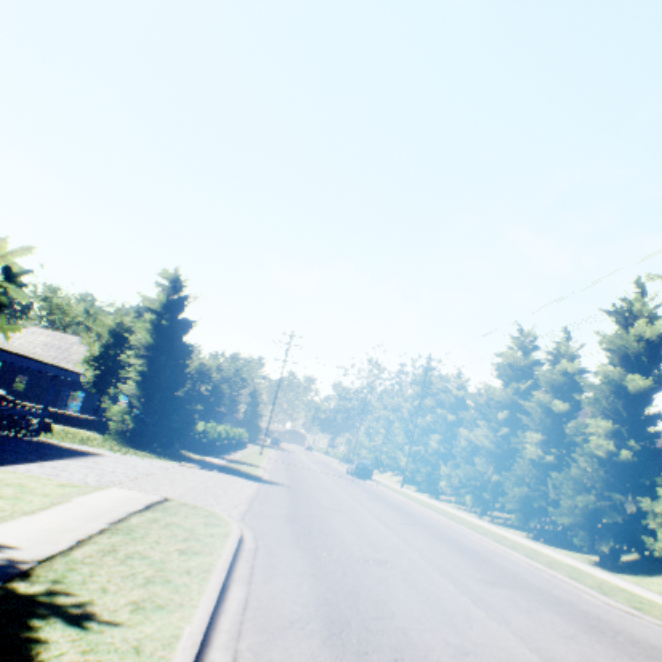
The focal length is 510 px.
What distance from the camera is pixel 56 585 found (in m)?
5.81

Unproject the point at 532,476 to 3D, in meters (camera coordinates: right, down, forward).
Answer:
(10.19, 7.39, 24.11)

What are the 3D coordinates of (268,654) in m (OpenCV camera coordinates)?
(-0.63, 3.38, 5.17)

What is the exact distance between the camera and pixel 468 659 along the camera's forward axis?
5.91 m

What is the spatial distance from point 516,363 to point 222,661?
29.0 m

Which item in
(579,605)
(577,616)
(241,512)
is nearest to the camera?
(577,616)

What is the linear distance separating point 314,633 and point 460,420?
36008 millimetres

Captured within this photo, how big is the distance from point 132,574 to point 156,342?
24156 millimetres

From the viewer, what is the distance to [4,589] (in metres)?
5.47

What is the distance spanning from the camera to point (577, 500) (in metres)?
18.4

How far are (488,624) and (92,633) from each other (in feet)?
18.8

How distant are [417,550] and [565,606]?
4.22 metres

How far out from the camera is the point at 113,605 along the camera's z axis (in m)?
5.52

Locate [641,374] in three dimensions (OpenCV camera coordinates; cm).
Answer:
(1257, 178, 1912)

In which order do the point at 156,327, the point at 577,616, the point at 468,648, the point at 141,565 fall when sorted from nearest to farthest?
1. the point at 468,648
2. the point at 141,565
3. the point at 577,616
4. the point at 156,327

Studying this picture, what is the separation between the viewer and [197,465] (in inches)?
943

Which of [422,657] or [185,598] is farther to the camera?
[185,598]

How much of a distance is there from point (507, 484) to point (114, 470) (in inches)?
679

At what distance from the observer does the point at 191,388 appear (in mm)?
34882

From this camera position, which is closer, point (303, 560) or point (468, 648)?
point (468, 648)

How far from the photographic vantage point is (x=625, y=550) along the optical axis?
21145mm

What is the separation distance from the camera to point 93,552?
7327 mm

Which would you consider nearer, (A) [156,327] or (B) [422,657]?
(B) [422,657]
